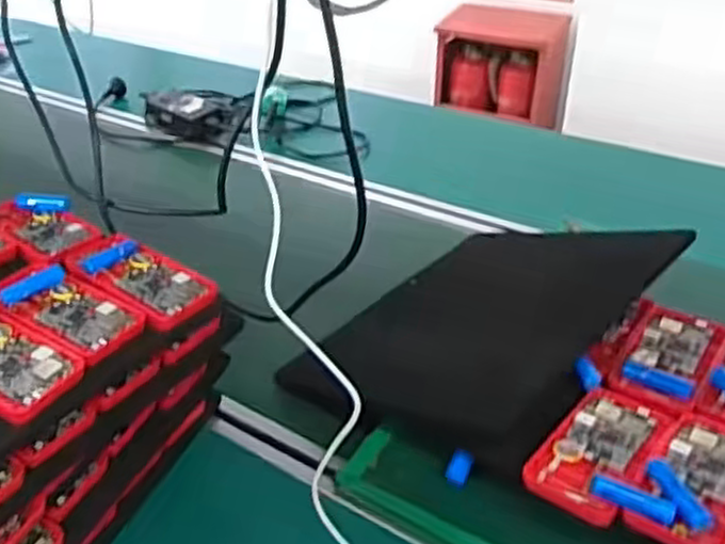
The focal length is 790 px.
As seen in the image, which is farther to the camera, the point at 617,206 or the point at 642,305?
the point at 617,206

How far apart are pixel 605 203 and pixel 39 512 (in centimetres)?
72.0

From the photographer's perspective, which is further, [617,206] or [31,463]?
[617,206]

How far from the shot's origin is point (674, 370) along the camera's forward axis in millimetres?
688

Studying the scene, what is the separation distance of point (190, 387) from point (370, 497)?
172 millimetres

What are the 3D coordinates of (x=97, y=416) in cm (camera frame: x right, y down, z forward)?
(-19.0, 10.3, 54.4)

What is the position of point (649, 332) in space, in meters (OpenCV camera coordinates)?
(0.239, 0.049, 0.733)

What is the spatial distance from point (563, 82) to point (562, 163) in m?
1.418

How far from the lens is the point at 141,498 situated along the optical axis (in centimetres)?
63.9

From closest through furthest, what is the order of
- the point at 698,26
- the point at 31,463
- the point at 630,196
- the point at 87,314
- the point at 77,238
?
the point at 31,463 < the point at 87,314 < the point at 77,238 < the point at 630,196 < the point at 698,26

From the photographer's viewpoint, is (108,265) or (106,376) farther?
(108,265)

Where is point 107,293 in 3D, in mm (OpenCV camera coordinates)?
(-200, 17, 588)

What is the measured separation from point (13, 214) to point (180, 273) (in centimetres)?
18.7

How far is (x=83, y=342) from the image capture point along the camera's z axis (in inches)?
21.14

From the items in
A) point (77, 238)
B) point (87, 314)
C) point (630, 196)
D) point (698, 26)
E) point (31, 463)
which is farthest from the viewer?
point (698, 26)

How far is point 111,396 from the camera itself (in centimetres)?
55.4

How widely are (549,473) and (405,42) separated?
6.402 ft

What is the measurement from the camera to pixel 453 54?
8.072 ft

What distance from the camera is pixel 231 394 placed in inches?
28.40

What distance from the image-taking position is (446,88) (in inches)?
97.89

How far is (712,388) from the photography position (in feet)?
2.207

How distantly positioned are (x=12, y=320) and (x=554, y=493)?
15.83 inches

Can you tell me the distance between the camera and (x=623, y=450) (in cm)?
61.8
